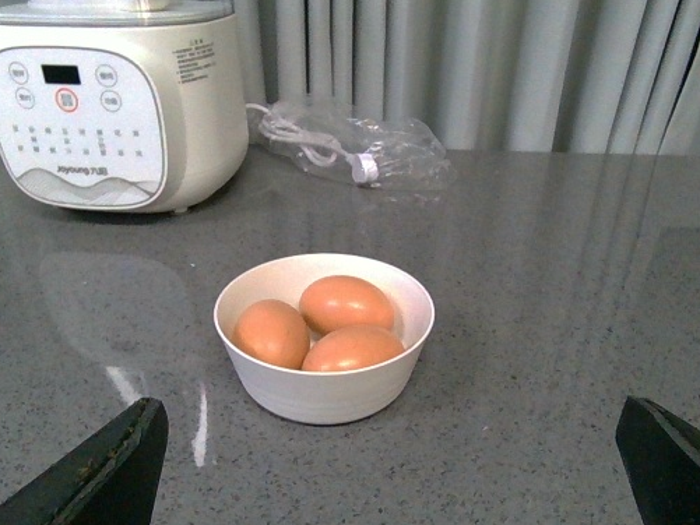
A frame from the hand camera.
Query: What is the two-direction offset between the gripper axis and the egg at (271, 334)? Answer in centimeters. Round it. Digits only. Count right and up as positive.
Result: [-4, -10]
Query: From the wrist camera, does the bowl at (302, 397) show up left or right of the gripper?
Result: left
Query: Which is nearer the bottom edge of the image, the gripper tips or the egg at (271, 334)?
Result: the gripper tips
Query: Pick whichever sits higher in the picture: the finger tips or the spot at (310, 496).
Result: the finger tips
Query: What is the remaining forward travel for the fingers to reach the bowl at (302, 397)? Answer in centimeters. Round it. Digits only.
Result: 13
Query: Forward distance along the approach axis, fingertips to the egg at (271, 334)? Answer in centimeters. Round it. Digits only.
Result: 16
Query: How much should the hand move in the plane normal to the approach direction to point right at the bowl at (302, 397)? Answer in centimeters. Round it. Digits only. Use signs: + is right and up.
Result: [-2, -11]
